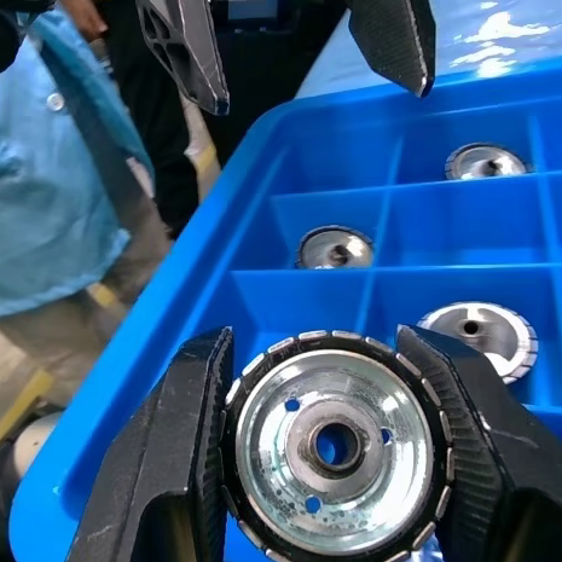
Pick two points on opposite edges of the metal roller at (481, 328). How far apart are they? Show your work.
Physical size ≈ 3.0 cm
Opposite edges: (448, 305), (533, 363)
Size in pixels = √((533 − 448)² + (363 − 305)²) = 103 px
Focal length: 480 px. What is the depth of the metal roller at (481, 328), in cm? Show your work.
Depth = focal length × physical size / size in pixels = 480 × 3.0 / 103 = 14.0 cm
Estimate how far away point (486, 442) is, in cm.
6.3
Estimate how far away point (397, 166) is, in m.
0.20
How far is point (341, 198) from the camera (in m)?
0.20
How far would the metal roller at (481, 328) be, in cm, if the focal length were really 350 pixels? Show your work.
Depth = focal length × physical size / size in pixels = 350 × 3.0 / 103 = 10.2 cm
